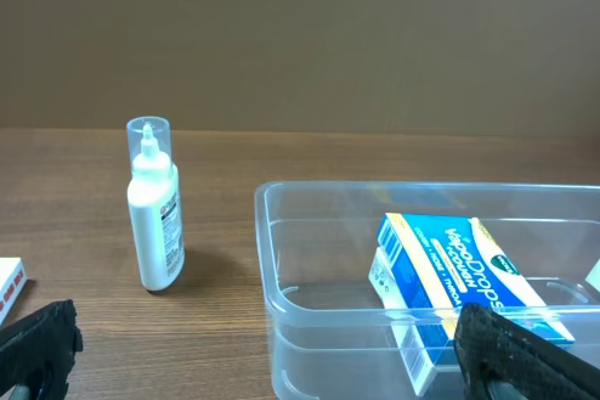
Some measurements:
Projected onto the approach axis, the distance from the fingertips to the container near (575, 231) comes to 21 cm.
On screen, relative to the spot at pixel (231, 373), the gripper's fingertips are higher.
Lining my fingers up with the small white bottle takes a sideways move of 8 cm left.
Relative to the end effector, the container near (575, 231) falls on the right.
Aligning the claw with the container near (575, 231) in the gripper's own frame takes 26 cm right and 11 cm down.
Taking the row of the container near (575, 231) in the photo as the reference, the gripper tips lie below it.
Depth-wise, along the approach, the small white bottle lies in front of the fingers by 18 cm.
